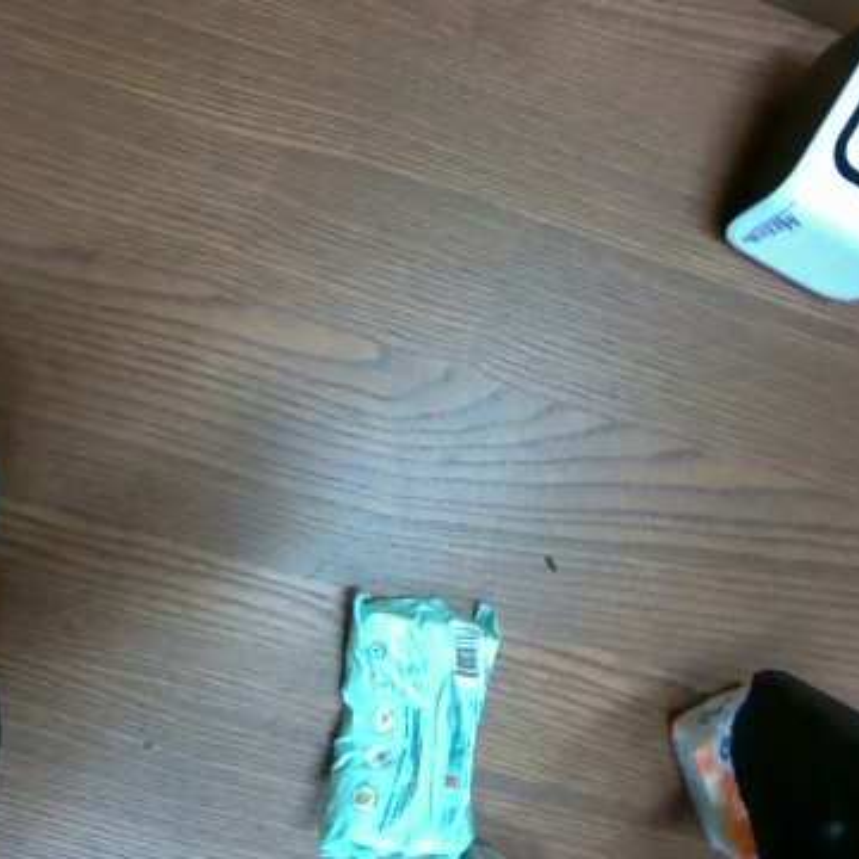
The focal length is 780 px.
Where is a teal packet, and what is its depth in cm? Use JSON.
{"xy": [418, 647], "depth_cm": 37.1}
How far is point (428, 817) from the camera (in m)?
0.358
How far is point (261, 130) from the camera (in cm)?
39.1
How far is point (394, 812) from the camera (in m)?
0.357
